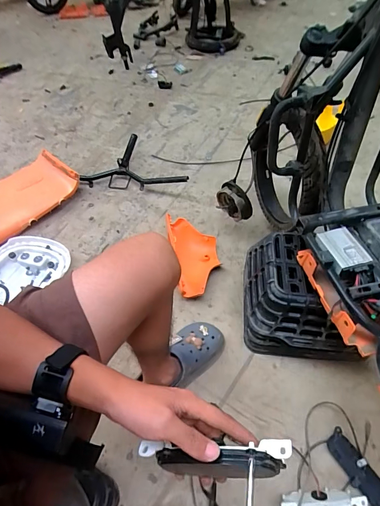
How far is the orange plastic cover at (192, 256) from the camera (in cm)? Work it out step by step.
Edge pixels: (182, 217), (200, 296)
Physical size ~ 24.7 cm
Size in the image = sqrt((200 - 182)**2 + (296 - 217)**2) = 81 px
Focal length ~ 320 px
Distance = focal length * physical size / size in the image = 320 * 24.7 / 81 = 97.6 cm
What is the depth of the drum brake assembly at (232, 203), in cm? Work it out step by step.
Edge pixels: (221, 187), (251, 216)
Physical size ~ 12.4 cm
Size in the image = sqrt((251 - 221)**2 + (216 - 187)**2) = 42 px
Distance = focal length * physical size / size in the image = 320 * 12.4 / 42 = 94.5 cm
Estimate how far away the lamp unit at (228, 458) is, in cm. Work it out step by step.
Edge pixels: (138, 453), (292, 453)
Physical size ~ 15.3 cm
Size in the image = 292 - 138 = 154 px
Distance = focal length * physical size / size in the image = 320 * 15.3 / 154 = 31.8 cm
